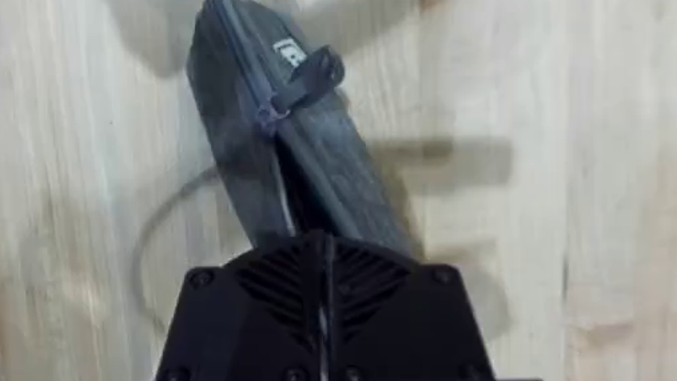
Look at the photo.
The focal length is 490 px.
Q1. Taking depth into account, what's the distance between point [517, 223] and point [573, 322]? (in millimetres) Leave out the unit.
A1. 79

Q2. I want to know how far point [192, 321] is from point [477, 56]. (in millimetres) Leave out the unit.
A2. 245

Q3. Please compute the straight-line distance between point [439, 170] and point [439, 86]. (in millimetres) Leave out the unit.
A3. 53

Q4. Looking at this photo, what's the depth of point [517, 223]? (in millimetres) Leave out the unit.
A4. 325

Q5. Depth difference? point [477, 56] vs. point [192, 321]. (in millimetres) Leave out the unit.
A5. 166

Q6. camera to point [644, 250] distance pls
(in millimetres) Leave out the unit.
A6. 328

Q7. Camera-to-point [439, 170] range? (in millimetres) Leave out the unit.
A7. 320

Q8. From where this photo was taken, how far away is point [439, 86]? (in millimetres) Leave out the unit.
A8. 314

